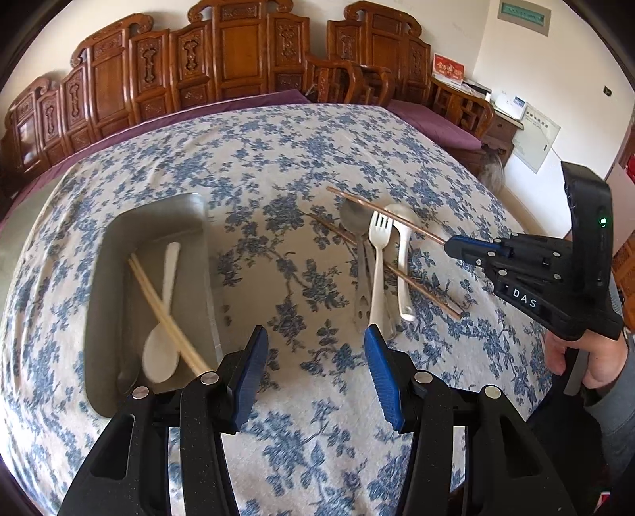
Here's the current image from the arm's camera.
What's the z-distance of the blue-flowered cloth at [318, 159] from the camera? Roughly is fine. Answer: 0.37 m
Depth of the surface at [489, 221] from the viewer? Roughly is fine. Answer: 0.34 m
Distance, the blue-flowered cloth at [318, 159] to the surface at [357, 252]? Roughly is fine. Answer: 0.20 m
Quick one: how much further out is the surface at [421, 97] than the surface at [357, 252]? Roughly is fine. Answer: 0.92 m
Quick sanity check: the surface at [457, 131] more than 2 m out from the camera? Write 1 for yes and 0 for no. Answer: 0
